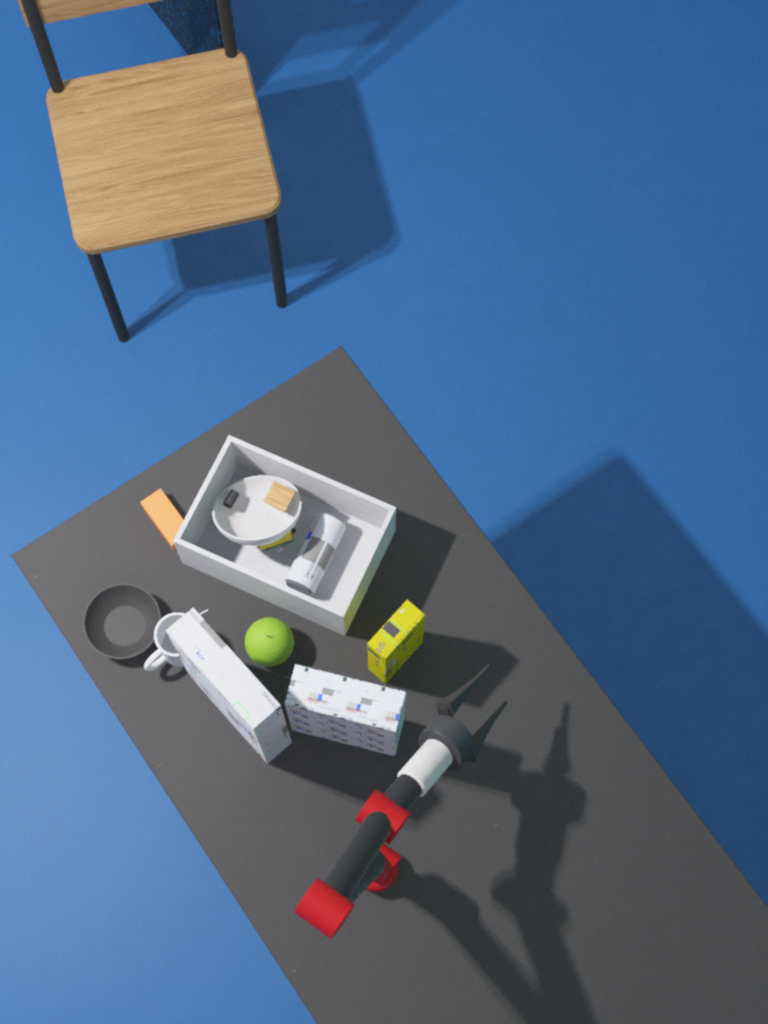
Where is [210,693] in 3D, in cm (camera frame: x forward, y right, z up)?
(240.7, -27.0, -28.3)

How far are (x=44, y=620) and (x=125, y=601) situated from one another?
0.918 m

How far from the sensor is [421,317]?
11.965ft

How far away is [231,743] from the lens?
8.146 feet

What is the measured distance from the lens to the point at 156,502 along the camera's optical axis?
8.487ft

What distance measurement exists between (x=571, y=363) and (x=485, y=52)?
87.5 cm

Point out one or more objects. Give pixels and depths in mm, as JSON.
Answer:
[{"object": "block", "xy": [163, 515], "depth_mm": 2579}, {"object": "bowl", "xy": [121, 621], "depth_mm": 2544}]

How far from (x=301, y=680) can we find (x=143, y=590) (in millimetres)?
372

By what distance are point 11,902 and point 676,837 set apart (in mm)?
1487

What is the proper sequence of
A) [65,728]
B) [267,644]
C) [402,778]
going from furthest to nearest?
[65,728] > [267,644] > [402,778]

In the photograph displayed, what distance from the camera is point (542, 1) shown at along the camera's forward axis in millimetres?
3936

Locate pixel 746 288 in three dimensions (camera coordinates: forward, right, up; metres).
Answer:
(3.673, 0.862, 0.531)

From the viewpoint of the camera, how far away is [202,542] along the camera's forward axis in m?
2.590

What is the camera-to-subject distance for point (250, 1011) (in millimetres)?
3140

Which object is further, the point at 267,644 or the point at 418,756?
the point at 267,644

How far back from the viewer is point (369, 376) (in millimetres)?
3597

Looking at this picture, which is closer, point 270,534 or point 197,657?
point 197,657

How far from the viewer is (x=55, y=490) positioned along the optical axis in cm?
350.4
